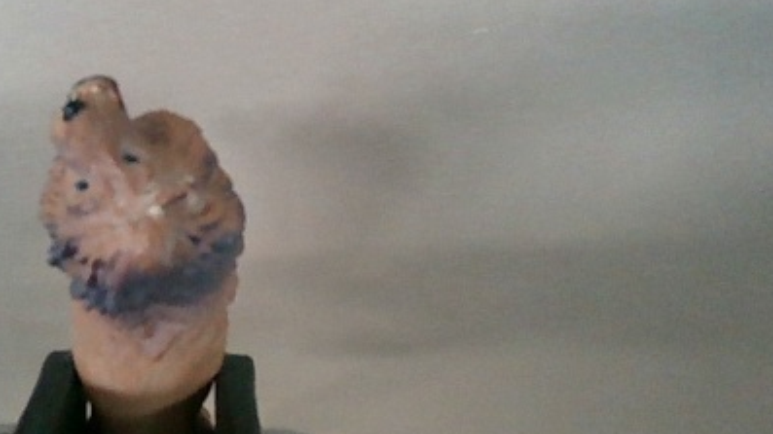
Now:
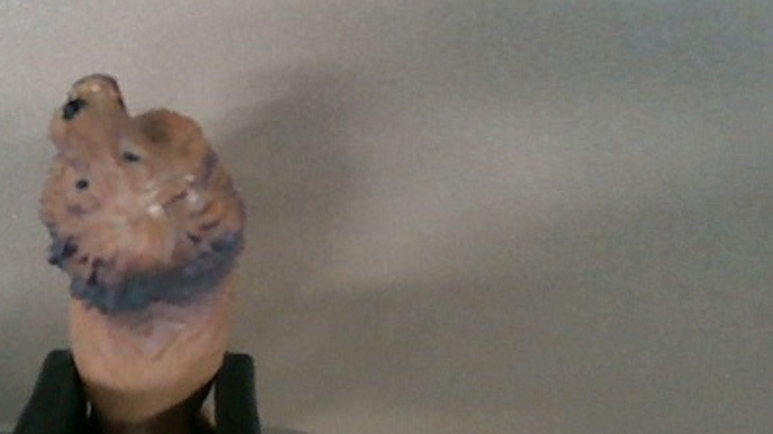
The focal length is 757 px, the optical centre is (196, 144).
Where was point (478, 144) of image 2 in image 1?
[1, 224]
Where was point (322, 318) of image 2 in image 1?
out of view
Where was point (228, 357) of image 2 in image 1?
on the gripper
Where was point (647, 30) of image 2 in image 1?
hidden
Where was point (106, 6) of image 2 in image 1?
out of view
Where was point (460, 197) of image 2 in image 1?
out of view
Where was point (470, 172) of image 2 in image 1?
out of view
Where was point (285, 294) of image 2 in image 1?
out of view
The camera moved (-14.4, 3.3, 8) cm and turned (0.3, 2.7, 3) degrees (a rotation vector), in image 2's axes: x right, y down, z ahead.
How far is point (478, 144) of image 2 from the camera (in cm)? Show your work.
Same point in image 1: (1, 224)
Lens distortion: small
Corrected for the turn = (1, 224) rotated by (-0.3, -2.7, -3) degrees = (-33, 240)
Shift in x = -33 − 478 = -511 px
Pixels from centre = -33 − 196 = -229 px
Depth = (focal length × move right − pixels from centre × move ahead) ÷ shift = (757 × (-14.4) − (-229) × 8) ÷ (-511) = (-10900.8 − (-1832)) ÷ (-511) = -9068.8 ÷ (-511) = 17.7 cm
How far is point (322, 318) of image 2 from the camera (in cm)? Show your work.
Same point in image 1: out of view, so can't triangulate
Estimated depth ≈ 19.0 cm
